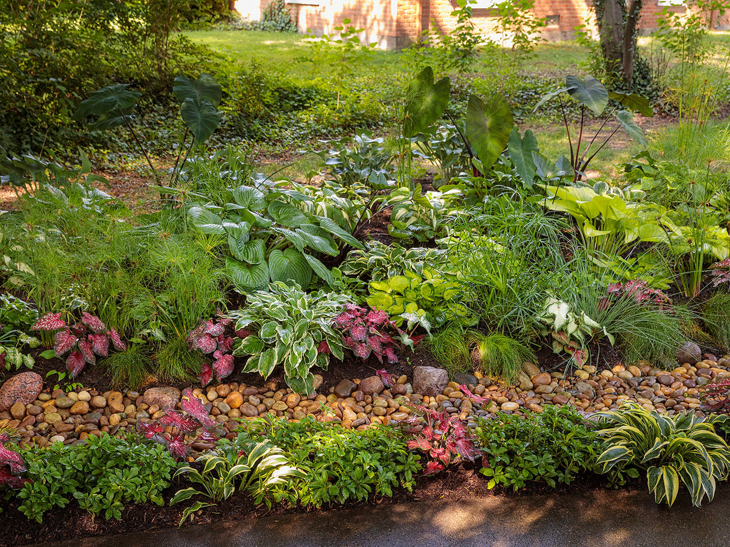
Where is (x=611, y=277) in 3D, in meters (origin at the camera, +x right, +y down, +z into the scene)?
(1.36, 0.02, 3.17)

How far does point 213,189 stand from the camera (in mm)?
3604

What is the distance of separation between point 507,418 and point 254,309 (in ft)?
4.19

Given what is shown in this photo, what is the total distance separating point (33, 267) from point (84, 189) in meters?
0.94

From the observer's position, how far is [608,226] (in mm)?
3554

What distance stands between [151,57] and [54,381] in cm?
629

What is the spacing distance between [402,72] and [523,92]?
7.12ft

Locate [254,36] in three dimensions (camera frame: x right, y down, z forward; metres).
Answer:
(-3.20, -6.91, 16.58)

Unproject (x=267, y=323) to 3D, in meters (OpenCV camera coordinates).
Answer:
(-0.46, 0.24, 2.68)

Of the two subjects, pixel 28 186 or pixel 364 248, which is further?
pixel 28 186

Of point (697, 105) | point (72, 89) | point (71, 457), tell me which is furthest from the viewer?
point (72, 89)

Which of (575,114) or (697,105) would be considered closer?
(697,105)

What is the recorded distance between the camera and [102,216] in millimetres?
3248

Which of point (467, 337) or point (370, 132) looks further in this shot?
point (370, 132)

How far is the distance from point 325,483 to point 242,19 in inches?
795

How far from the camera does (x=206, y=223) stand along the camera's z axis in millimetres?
2950

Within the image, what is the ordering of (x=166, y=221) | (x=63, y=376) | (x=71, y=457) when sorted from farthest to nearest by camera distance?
(x=166, y=221) → (x=63, y=376) → (x=71, y=457)

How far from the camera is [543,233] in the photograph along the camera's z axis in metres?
3.45

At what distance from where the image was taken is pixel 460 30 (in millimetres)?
9107

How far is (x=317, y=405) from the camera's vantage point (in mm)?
2637

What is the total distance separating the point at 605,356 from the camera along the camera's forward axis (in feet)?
9.89

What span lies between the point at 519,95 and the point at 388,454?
329 inches

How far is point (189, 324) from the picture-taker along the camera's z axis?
2788 millimetres
